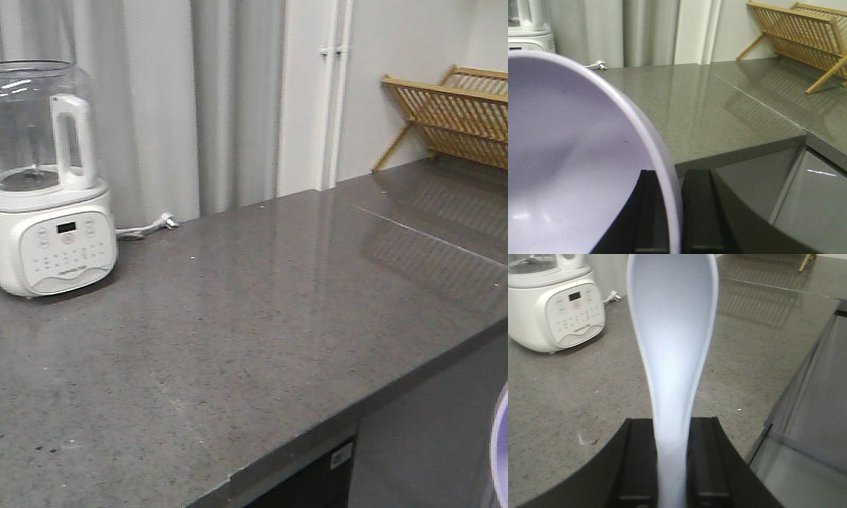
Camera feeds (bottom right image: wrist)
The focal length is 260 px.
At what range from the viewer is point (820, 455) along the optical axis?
1167 mm

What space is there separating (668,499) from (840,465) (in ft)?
4.36

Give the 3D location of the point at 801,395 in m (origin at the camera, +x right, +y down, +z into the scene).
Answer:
(0.506, 0.099, 1.025)

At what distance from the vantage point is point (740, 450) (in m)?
0.41

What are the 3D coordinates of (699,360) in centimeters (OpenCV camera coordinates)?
(1.2, -0.4, 10.9)

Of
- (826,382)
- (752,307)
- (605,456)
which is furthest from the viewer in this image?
(826,382)

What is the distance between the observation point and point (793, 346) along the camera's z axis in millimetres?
664

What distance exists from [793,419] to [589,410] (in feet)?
3.12

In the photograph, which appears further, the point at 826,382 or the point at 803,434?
the point at 803,434

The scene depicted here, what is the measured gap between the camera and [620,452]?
0.280ft

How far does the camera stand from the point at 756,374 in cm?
56.7

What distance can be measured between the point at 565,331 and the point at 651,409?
28.9cm

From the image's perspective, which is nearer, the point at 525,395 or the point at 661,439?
the point at 661,439

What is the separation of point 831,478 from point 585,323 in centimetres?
119.8

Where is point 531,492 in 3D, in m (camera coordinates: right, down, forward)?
(-0.188, 0.165, 0.352)

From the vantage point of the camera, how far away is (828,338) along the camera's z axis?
2.997 feet

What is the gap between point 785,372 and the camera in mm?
574

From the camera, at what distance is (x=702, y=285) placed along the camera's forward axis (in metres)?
0.11

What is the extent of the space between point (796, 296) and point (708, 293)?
3.163 ft

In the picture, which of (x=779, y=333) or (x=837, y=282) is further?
(x=837, y=282)

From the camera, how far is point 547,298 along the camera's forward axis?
532 mm

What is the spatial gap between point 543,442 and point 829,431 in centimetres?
107.4

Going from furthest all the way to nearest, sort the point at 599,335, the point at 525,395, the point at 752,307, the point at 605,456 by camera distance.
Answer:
the point at 752,307 → the point at 599,335 → the point at 525,395 → the point at 605,456
